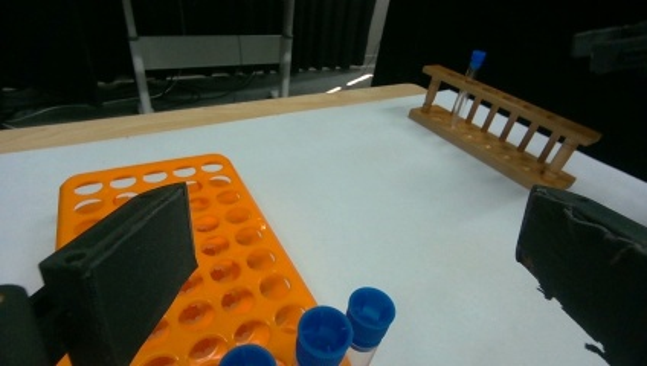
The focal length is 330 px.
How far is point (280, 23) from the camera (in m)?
2.176
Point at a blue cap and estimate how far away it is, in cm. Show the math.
Location: (336, 327)
Opposite edges: (296, 335), (353, 335)
Apparent size = 353 - 296 = 57 px
Actual size ~ 1.7 cm
Depth = focal length * actual size / apparent size = 330 * 1.7 / 57 = 9.8 cm
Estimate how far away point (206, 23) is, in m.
1.859
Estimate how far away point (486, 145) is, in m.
0.470
